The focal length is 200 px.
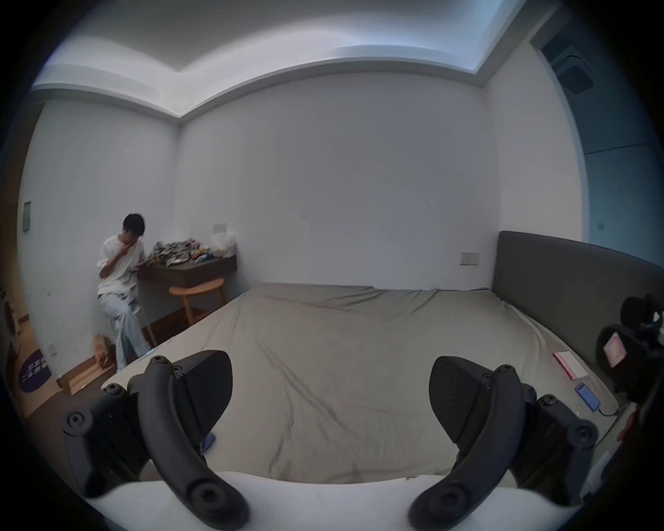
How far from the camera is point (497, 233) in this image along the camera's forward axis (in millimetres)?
1224

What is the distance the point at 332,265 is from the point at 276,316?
2.111 feet

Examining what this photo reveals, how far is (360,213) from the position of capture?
55.55 inches

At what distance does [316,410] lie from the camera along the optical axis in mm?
460

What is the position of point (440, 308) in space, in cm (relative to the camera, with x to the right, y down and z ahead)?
(67.3, 26.4, 109.3)

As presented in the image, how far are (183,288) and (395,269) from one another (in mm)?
1580

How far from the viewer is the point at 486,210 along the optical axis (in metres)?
1.213

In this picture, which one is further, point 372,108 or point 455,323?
point 372,108

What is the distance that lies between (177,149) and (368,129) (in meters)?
2.206

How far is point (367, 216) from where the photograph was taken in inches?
55.45

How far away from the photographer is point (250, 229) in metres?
1.605

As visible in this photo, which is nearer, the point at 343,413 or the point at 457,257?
the point at 343,413

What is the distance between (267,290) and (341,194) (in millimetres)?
922

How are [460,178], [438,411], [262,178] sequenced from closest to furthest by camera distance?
[438,411] → [460,178] → [262,178]

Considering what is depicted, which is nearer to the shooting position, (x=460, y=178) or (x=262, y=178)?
(x=460, y=178)

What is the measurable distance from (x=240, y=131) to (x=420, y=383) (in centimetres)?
221.4

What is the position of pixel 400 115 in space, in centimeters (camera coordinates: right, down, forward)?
(53.2, -117.8, 118.3)

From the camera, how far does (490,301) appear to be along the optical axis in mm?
1099

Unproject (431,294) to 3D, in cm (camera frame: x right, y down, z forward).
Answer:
(72.1, 21.0, 131.7)

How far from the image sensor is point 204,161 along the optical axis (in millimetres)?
1568

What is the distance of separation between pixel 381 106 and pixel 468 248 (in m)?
1.319

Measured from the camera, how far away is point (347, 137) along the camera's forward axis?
1304 mm

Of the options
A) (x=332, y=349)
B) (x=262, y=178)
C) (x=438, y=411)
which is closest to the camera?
(x=438, y=411)
